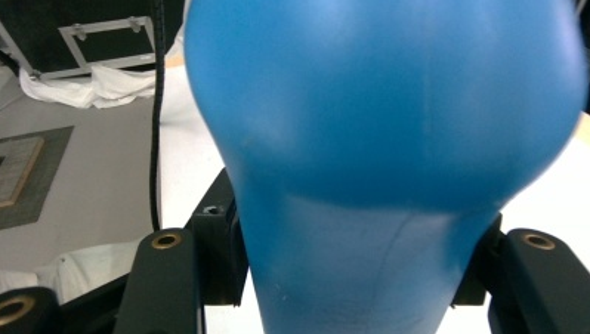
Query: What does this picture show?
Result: It shows a close-up of a large, smooth blue object between black gripper fingers, with a white surface behind it and a grey floor, white cloth and a dark panel with a metal frame off to the left.
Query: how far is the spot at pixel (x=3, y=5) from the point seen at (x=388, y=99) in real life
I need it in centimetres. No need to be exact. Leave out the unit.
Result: 197
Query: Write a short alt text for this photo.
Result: A smooth blue object fills the view between the black jaws of a gripper, above a white surface.
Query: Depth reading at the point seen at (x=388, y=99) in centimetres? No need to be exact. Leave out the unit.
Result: 4
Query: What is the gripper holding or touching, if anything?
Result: A smooth blue object that narrows toward the gripper
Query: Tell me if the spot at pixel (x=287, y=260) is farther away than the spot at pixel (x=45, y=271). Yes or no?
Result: No
